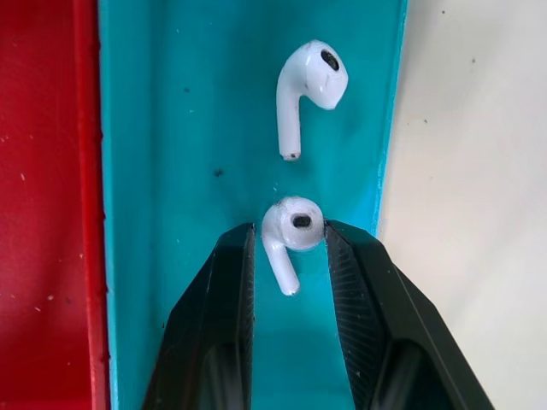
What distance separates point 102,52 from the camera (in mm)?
69

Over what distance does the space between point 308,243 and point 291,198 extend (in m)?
0.02

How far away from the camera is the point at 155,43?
0.324 ft

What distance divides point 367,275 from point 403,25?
86 millimetres

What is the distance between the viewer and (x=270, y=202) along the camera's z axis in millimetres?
113

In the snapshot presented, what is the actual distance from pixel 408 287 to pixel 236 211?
0.200 ft

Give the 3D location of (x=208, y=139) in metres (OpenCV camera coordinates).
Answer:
(-0.019, -0.021, 0.107)

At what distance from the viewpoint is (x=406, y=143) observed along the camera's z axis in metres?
0.12

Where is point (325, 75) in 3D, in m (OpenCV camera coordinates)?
(0.016, -0.036, 0.093)

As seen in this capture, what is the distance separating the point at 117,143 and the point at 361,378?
0.07 m

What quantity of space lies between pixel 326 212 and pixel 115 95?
74mm

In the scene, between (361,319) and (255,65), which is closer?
(361,319)

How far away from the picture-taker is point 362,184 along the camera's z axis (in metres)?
0.12

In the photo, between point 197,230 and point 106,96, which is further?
point 197,230

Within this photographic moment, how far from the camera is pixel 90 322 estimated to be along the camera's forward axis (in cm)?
8.0

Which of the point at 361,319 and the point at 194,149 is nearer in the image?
the point at 361,319

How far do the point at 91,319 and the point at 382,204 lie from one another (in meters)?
0.10

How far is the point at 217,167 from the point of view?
0.358 feet

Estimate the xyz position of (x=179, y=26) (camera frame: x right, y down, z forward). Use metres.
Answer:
(-0.026, -0.053, 0.099)

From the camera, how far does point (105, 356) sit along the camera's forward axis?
83mm

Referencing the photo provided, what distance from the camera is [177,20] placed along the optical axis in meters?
0.10
